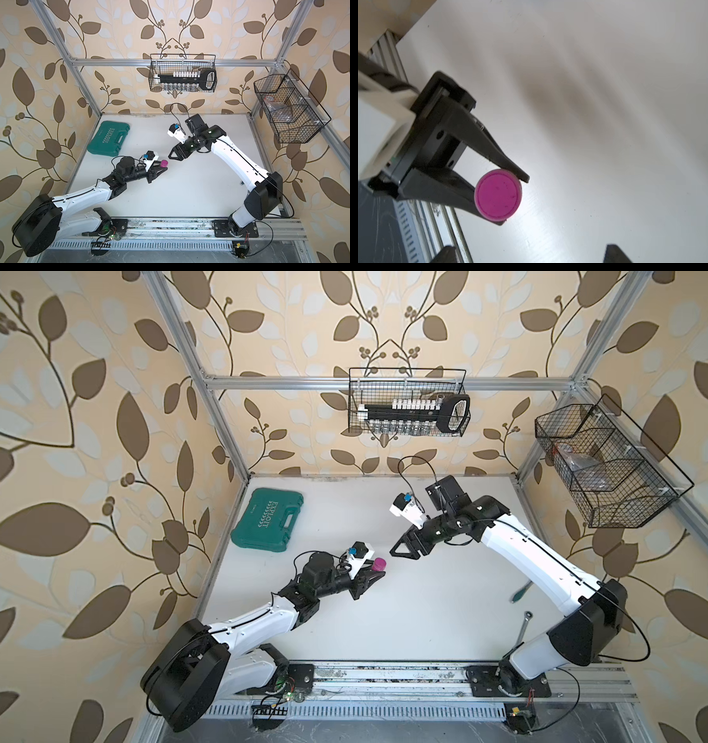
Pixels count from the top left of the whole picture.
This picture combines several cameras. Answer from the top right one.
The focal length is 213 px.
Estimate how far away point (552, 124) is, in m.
0.342
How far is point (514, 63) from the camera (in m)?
0.392
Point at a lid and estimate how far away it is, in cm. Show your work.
Pixel: (498, 195)
Endpoints: (480, 213), (516, 177)
Span in the image = sqrt((516 - 480)^2 + (213 - 177)^2) = 51 px
Real span ≈ 3.6 cm
Distance = focal length * real span / span in the image = 213 * 3.6 / 51 = 15.0 cm
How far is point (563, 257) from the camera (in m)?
0.302
